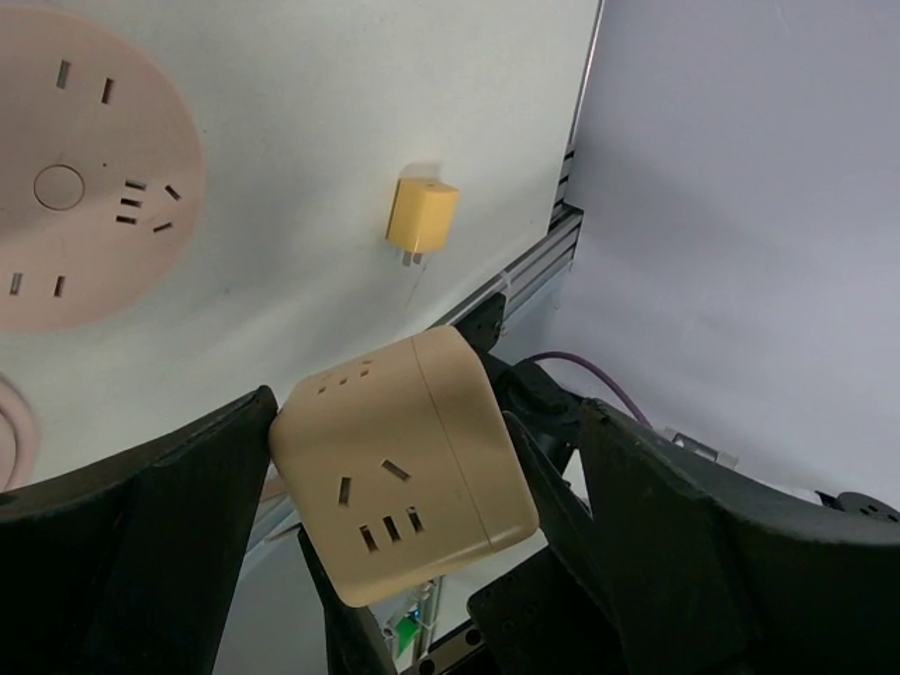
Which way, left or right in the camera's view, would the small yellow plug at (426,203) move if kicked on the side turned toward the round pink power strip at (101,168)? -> right
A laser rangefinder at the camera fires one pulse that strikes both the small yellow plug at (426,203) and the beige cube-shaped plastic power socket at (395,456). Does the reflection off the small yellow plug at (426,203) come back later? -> yes
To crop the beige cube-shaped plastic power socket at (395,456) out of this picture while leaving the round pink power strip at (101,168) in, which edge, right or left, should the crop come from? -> right
